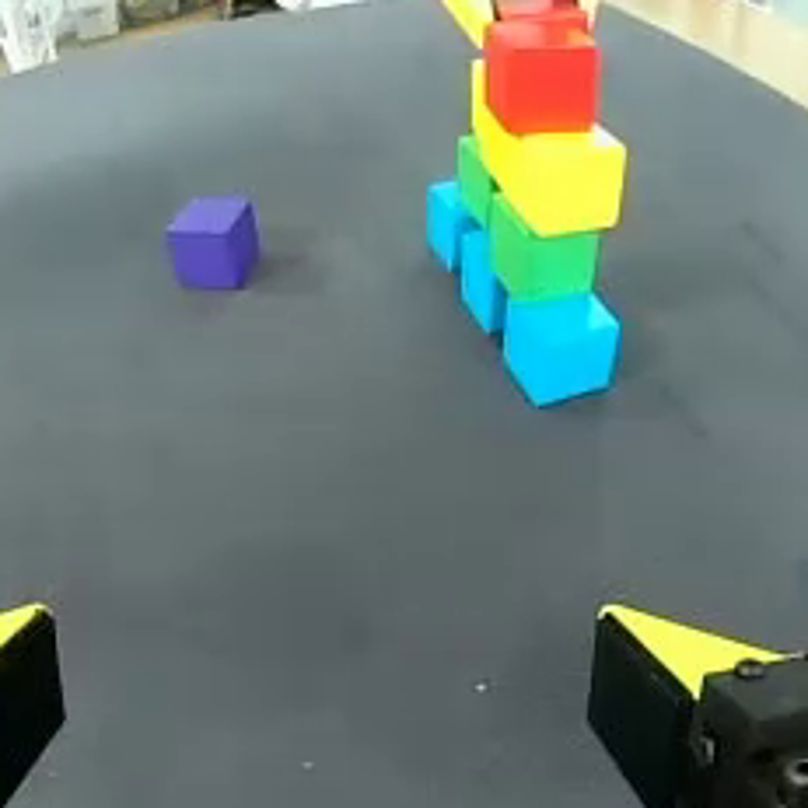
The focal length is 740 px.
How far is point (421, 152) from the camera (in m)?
0.419
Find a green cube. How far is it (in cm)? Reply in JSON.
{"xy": [533, 264], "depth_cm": 24.1}
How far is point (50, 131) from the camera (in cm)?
51.4
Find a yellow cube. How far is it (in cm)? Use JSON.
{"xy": [557, 176], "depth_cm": 22.0}
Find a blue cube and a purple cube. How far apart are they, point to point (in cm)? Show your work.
Blue cube: pixel (557, 348), depth ≈ 24.4 cm
Purple cube: pixel (215, 229), depth ≈ 30.9 cm
Difference across the image ≈ 13.8 cm
Depth difference = 30.9 − 24.4 = 6.5 cm
Total distance = √(difference across the image² + depth difference²) = √(13.8² + 6.5²) = 15.3 cm
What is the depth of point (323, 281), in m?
0.324
